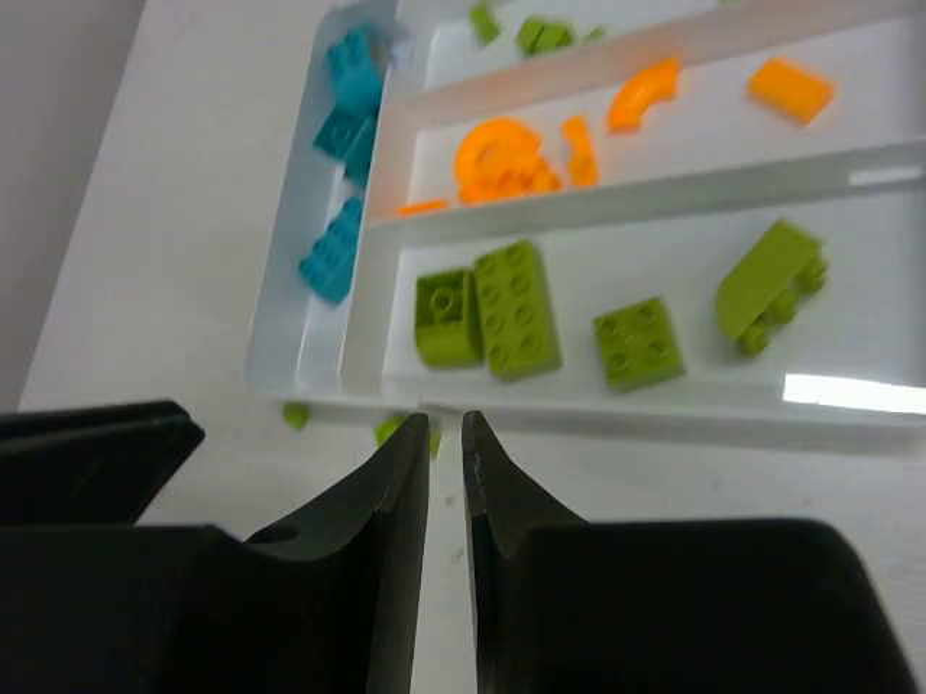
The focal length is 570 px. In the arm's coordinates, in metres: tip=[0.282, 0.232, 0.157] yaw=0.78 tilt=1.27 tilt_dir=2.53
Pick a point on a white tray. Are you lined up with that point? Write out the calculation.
White tray: at (699, 184)
Spot straight below the gripper: (608, 479)
Offset right in the image ≈ 0.062 m
Offset up in the image ≈ 0.116 m
Image right, in the arm's axes = (cos(yaw), sin(yaw)) = (cos(0.78), sin(0.78)) = (0.711, 0.703)
Image up, in the arm's axes = (-sin(yaw), cos(yaw)) = (-0.703, 0.711)
Move = offset right · image right + offset up · image up = 0.062 · (0.711, 0.703) + 0.116 · (-0.703, 0.711) = (-0.037, 0.126) m
New position = tip + move = (0.282, 0.232) + (-0.037, 0.126) = (0.245, 0.358) m
Length of the move = √((-0.037)² + 0.126²) = 0.131 m
Lined up (within 0.02 m)? 0.131 ≥ 0.02, so no
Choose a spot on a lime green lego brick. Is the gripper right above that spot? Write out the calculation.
Lime green lego brick: at (512, 297)
Spot straight below the gripper: (608, 479)
Offset right in the image ≈ -0.029 m
Offset up in the image ≈ 0.086 m
Image right, in the arm's axes = (cos(yaw), sin(yaw)) = (cos(0.78), sin(0.78)) = (0.711, 0.703)
Image up, in the arm's axes = (-sin(yaw), cos(yaw)) = (-0.703, 0.711)
Move = offset right · image right + offset up · image up = -0.029 · (0.711, 0.703) + 0.086 · (-0.703, 0.711) = (-0.081, 0.041) m
New position = tip + move = (0.282, 0.232) + (-0.081, 0.041) = (0.201, 0.273) m
Length of the move = √((-0.081)² + 0.041²) = 0.091 m
Lined up (within 0.02 m)? 0.091 ≥ 0.02, so no
